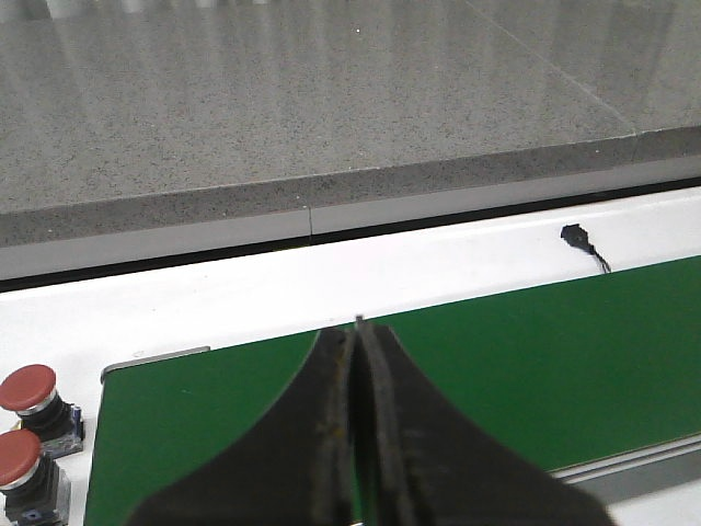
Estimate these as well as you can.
Point (231, 402) closer than point (566, 141)? Answer yes or no.
Answer:
yes
Point (26, 495) closer than point (241, 301)? Answer yes or no.
Answer:
yes
Point (675, 225) closer than point (585, 425)? Answer yes or no.
Answer:
no
Along the viewing direction, how far away is point (124, 368), in millimeters? Digits only.
Answer:
403
How much is the distance from point (566, 141) to point (585, 425), in millimeters? Digits only.
Answer:
344
